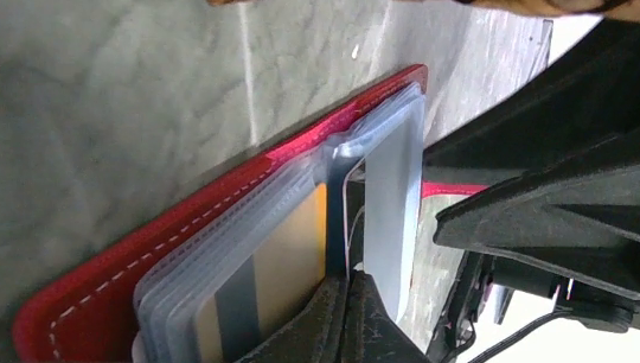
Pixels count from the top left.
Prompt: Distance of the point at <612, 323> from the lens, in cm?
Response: 35.5 cm

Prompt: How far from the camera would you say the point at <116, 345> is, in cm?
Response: 8.2 cm

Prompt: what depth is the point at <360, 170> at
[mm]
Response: 141 mm

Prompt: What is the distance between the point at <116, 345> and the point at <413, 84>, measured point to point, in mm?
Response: 130 mm

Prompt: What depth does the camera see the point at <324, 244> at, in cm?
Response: 13.3 cm

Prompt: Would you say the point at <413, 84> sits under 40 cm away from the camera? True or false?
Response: true

